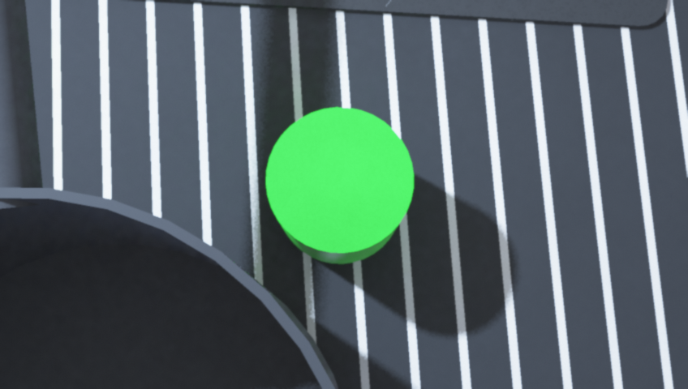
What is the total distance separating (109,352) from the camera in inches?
13.10

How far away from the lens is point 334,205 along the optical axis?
0.947 feet

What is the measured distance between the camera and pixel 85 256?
1.110 ft

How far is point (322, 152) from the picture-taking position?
29.1cm

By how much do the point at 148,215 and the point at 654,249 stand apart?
0.218 metres

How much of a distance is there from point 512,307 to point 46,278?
0.192 m

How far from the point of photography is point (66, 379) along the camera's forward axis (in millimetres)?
331

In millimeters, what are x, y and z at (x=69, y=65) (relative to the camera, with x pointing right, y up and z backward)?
(-119, 56, -355)

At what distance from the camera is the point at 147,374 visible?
33.2 cm

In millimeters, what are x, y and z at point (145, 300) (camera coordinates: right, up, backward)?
(-81, -43, -336)

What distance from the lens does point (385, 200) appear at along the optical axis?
11.38 inches

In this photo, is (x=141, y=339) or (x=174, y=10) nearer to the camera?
(x=141, y=339)

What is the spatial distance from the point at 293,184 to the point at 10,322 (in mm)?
138

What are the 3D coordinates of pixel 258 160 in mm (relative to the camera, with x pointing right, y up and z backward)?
(-36, 15, -349)

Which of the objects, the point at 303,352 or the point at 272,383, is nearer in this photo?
the point at 303,352

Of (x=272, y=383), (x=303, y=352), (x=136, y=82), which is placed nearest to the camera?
(x=303, y=352)

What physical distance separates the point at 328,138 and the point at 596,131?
12.9cm

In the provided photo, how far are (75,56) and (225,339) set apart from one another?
0.139 meters

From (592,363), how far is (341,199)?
0.132 meters

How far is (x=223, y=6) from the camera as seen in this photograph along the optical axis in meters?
0.359

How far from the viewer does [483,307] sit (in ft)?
1.116

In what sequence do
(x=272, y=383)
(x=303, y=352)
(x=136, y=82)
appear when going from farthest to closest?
(x=136, y=82) > (x=272, y=383) > (x=303, y=352)
